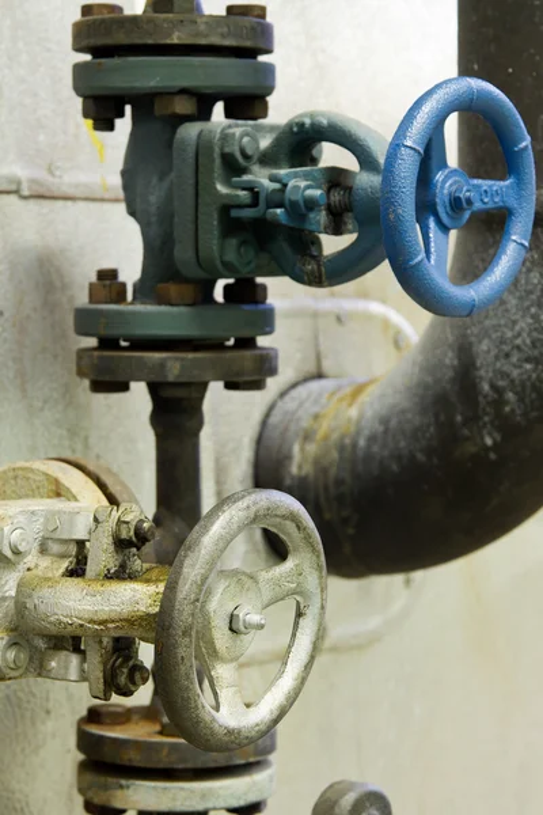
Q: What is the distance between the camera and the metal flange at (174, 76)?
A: Roughly 1.47 m.
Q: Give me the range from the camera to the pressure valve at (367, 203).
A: Roughly 1.44 m.
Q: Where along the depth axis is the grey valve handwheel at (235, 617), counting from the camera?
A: Roughly 1.30 m.
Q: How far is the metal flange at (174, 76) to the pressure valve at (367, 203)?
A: Roughly 0.14 m.
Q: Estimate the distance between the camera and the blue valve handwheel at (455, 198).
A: Roughly 1.40 m.
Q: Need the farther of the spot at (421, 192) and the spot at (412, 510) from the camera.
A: The spot at (412, 510).
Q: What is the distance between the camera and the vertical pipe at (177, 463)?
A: Roughly 1.54 m.
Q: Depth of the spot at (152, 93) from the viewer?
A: Roughly 1.49 m.
